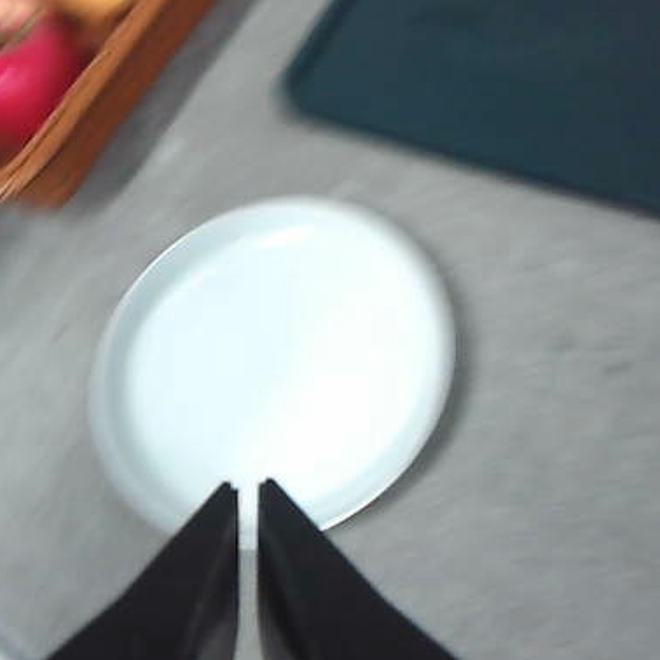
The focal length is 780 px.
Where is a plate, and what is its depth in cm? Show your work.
Pixel: (276, 358)
Edges: (93, 370), (454, 358)
Apparent size = √((454 − 93)² + (370 − 358)²) = 361 px
Real size ≈ 19.1 cm
Depth = focal length × real size / apparent size = 780 × 19.1 / 361 = 41.3 cm
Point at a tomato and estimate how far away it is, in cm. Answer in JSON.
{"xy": [18, 74], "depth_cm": 49.8}
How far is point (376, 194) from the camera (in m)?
0.433
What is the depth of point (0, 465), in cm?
44.6
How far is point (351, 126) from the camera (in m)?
0.451
